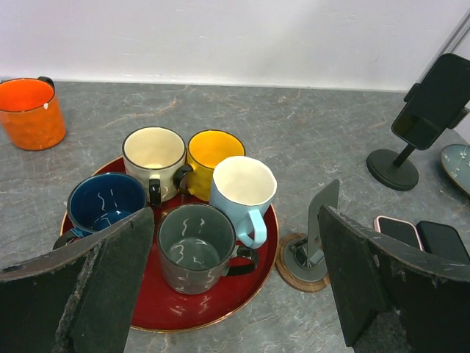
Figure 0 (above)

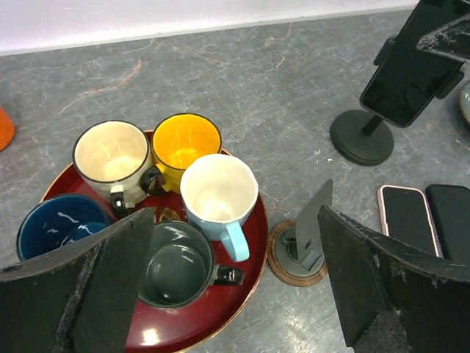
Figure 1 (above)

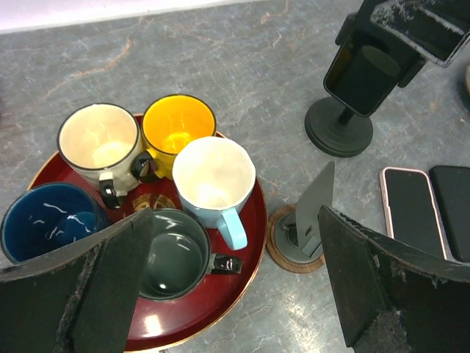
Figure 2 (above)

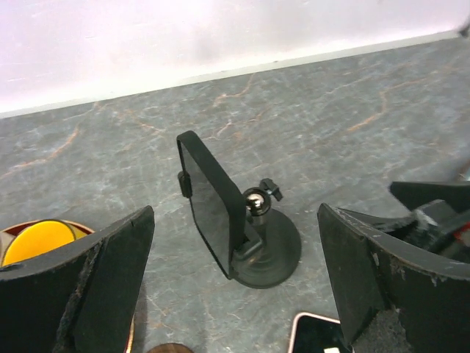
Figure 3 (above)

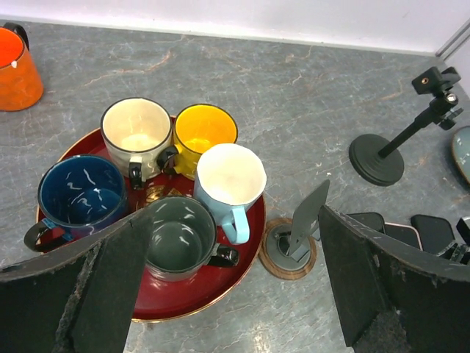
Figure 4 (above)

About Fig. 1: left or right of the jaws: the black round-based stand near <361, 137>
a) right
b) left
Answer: a) right
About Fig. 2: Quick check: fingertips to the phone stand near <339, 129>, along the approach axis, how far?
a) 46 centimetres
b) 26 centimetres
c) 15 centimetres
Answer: b) 26 centimetres
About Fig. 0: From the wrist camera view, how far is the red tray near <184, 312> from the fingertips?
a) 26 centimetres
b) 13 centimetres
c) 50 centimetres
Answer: a) 26 centimetres
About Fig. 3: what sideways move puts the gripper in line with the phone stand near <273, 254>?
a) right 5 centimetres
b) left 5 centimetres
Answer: a) right 5 centimetres
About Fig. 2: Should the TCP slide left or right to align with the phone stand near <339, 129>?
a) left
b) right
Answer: b) right
